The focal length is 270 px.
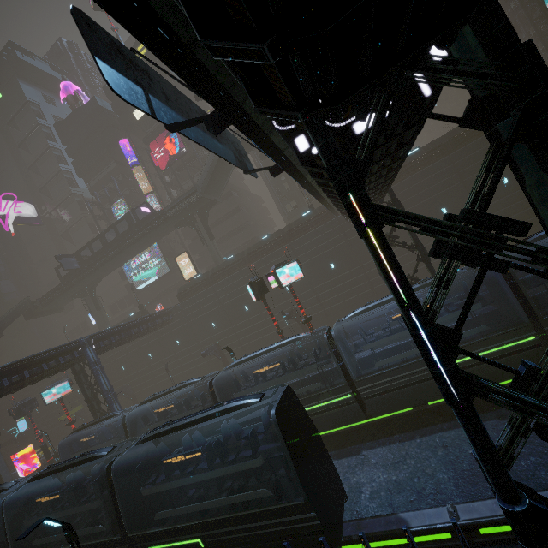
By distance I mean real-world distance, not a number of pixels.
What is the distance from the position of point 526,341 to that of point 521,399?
1048cm

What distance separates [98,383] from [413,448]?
27.1 metres

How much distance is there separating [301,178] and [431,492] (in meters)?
13.4

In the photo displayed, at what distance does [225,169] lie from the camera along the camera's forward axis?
124 feet

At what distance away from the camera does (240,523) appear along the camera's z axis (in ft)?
29.7

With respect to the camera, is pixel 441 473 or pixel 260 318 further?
pixel 260 318

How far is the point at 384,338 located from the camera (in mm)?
13617

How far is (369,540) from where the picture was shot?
29.5 feet

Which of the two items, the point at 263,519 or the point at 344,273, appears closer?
the point at 263,519

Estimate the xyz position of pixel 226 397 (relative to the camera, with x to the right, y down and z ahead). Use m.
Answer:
(-3.05, 7.94, 17.59)

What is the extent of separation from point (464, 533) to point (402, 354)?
21.3ft

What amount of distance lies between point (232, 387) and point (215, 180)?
91.8 ft

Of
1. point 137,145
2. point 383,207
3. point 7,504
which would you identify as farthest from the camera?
point 137,145

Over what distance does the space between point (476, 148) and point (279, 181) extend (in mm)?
24389

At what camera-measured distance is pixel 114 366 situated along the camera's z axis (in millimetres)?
43406

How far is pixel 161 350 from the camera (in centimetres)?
4038

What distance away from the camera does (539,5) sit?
40.6m

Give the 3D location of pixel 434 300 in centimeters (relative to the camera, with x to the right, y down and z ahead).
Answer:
(305, 50, 520)

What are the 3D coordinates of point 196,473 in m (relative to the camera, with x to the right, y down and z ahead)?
(-2.95, 7.57, 10.41)

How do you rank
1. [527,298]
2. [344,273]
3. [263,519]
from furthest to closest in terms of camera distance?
[344,273]
[527,298]
[263,519]

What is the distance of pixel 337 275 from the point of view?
31562 mm

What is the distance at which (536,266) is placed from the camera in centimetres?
1262

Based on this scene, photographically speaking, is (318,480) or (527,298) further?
(527,298)
